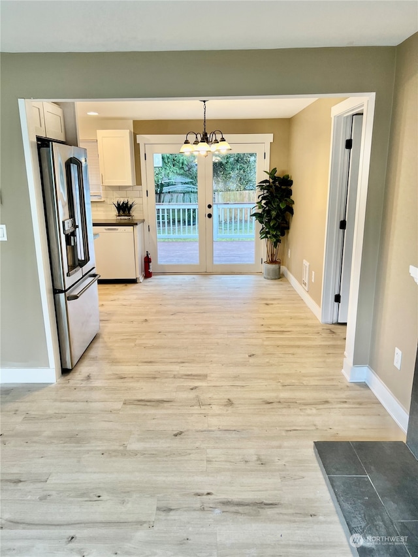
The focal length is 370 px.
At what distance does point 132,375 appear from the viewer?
9.72 feet

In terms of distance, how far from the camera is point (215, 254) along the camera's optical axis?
20.1 ft

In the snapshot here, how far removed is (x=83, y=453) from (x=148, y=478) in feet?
1.46

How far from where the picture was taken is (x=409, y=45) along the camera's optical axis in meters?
2.19

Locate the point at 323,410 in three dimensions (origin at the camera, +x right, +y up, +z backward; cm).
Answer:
(77, -89, -249)

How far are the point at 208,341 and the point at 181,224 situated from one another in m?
2.89

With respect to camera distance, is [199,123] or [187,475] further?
[199,123]

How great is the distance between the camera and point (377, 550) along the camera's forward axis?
4.95 ft

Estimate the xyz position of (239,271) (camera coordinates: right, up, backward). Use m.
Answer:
(0.51, 0.11, -6.16)

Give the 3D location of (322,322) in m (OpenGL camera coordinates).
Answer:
(1.22, -0.48, -3.96)

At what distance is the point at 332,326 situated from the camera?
388 cm

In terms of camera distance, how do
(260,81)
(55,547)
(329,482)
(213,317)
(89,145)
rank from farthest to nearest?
1. (89,145)
2. (213,317)
3. (260,81)
4. (329,482)
5. (55,547)

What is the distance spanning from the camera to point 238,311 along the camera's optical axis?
171 inches

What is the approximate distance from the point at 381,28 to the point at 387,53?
350 millimetres

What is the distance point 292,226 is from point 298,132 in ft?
4.19

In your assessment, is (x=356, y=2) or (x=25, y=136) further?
(x=25, y=136)

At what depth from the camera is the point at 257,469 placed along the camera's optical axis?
78.2 inches

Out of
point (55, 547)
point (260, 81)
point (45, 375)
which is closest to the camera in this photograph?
point (55, 547)

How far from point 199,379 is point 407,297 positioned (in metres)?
1.59

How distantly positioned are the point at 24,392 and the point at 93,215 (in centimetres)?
375

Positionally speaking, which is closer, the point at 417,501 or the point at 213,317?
the point at 417,501

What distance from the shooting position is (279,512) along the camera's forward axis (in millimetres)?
1729

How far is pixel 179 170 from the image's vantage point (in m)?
5.81
